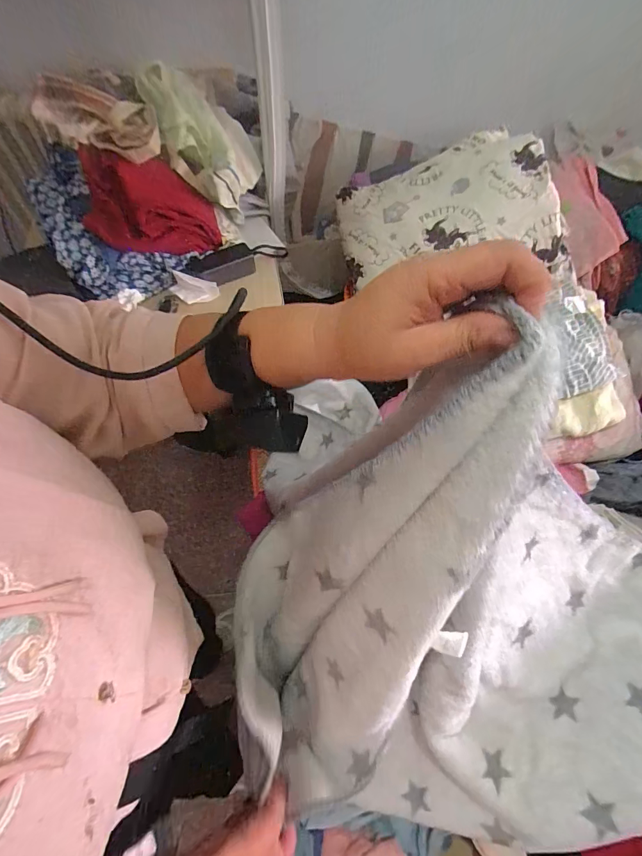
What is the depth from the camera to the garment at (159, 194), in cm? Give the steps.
Edges: (84, 218), (222, 244)
True size parallel to the image plane ~ 30.0 cm
Size in pixels = sqrt((222 - 84)**2 + (244 - 218)**2) = 140 px
Focal length ~ 380 px
Depth = focal length * true size / size in pixels = 380 * 30.0 / 140 = 81.4 cm
